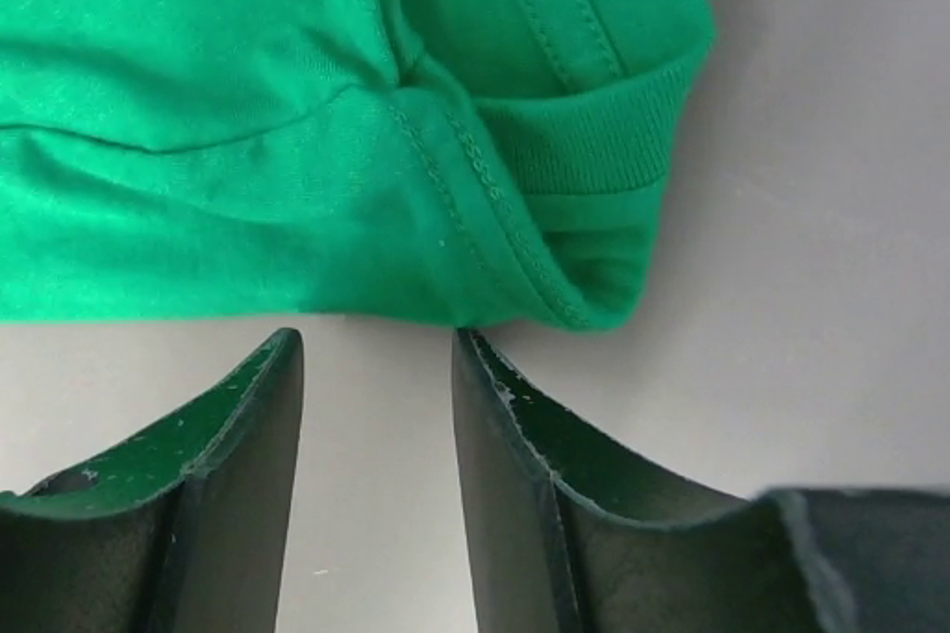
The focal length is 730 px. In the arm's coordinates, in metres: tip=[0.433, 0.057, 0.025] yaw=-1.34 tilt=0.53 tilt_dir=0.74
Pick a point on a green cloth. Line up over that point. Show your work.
Green cloth: pixel (173, 73)
Where the gripper would land: (386, 325)
Offset right in the picture ~ -0.044 m
Offset up in the picture ~ 0.052 m
Picture right, in the arm's axes = (cos(yaw), sin(yaw)) = (cos(-1.34), sin(-1.34)) = (0.229, -0.973)
Picture up, in the arm's axes = (-sin(yaw), cos(yaw)) = (0.973, 0.229)
Move = offset right * picture right + offset up * picture up = -0.044 * (0.229, -0.973) + 0.052 * (0.973, 0.229) = (0.041, 0.055) m
Target = tip + move = (0.433, 0.057) + (0.041, 0.055) = (0.474, 0.112) m
Length of the move = sqrt(0.041**2 + 0.055**2) = 0.069 m
Lined up already (within 0.02 m)? 0.069 >= 0.02, so no
